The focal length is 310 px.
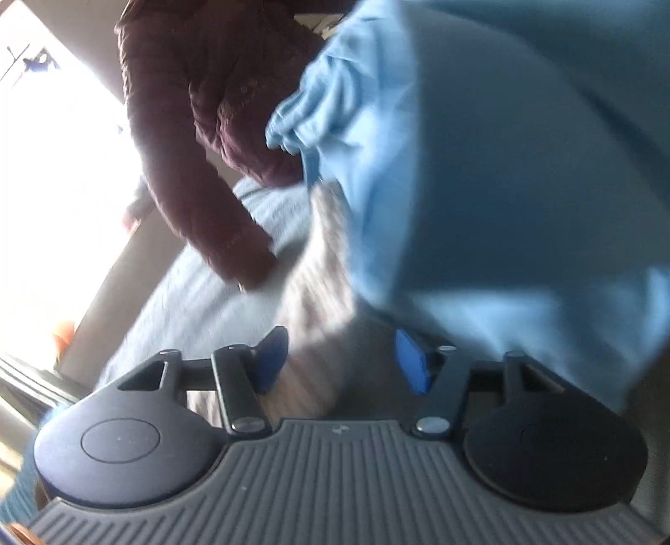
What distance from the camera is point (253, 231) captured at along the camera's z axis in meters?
0.509

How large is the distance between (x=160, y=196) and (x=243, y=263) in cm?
18.8

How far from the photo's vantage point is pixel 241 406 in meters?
0.066

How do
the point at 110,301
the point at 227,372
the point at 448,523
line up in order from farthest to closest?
the point at 110,301, the point at 227,372, the point at 448,523

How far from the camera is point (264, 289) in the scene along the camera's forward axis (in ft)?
1.730

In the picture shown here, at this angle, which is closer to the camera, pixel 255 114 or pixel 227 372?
pixel 227 372

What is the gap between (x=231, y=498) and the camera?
0.040 m

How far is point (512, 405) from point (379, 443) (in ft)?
0.107

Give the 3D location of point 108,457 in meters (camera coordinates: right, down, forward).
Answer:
(-0.045, 0.036, 0.040)

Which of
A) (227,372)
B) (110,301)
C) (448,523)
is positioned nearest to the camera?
(448,523)

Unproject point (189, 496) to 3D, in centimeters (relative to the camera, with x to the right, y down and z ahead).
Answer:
(-2.5, 3.8, 3.8)

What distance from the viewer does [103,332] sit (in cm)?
130.2

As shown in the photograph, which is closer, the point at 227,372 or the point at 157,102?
the point at 227,372

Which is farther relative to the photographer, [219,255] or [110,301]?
[110,301]

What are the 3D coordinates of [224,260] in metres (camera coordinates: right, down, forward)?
(-0.191, -0.019, 0.489)

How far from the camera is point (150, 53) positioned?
377 millimetres

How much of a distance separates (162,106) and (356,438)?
0.564 m

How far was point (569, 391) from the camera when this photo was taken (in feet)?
0.199

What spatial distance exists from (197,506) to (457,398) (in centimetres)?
6.1

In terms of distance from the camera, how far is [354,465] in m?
0.049

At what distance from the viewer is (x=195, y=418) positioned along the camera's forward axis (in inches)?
2.25

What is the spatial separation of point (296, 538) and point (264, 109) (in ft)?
1.924
